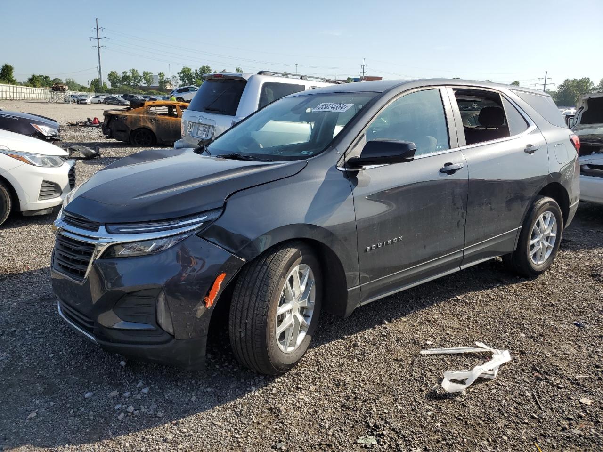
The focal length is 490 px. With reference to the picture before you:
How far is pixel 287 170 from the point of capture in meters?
2.89

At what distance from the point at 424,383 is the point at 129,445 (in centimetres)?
165

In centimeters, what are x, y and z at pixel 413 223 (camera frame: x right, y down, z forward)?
(76, -2, 332)

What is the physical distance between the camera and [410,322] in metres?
3.69

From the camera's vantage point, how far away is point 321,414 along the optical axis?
102 inches

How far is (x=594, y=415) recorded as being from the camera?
102 inches

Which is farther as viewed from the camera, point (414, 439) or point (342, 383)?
point (342, 383)

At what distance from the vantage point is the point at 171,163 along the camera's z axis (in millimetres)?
3307

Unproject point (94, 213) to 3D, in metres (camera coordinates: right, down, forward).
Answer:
(-1.13, -0.07, 2.66)

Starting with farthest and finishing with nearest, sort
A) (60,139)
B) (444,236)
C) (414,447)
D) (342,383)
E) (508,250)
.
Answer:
(60,139) → (508,250) → (444,236) → (342,383) → (414,447)

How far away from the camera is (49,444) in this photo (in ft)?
7.71

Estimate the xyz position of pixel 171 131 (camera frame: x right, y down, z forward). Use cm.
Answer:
(-400, -291, 1502)

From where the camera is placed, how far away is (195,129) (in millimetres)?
8453

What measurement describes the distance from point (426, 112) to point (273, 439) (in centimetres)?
253

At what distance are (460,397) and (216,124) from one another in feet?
20.4

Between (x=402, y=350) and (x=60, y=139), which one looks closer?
(x=402, y=350)

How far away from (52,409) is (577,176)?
4.83 m

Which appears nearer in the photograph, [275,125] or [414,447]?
[414,447]

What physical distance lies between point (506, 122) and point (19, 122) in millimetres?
8516

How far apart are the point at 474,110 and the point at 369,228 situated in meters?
1.96

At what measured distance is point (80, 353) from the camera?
10.3ft

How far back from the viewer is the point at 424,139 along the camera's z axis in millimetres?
3572

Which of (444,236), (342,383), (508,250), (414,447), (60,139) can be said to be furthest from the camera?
(60,139)
